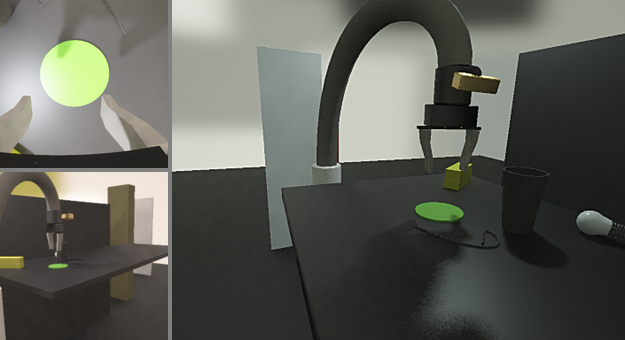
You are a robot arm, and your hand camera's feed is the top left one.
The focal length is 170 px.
Query: The coaster at pixel (74, 73) closer than 0.2 m to the lens? Format: JSON
Result: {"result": false}
Query: Looking at this photo, what's the depth of the spot at pixel (12, 74)? Use metres. Format: JSON
Result: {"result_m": 0.237}
Query: What's the depth of the spot at pixel (148, 33) in this frame? Use metres. Format: JSON
Result: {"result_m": 0.237}
Query: How distant is the coaster at pixel (74, 73) from the spot at pixel (145, 17)? Use metres. Format: JSON
Result: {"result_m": 0.133}
Query: The spot at pixel (128, 43) to the spot at pixel (125, 54), how far? Use metres. Format: JSON
Result: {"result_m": 0.017}
Query: What's the camera's distance to the spot at pixel (125, 54)? Use metres. Format: JSON
Result: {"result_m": 0.244}
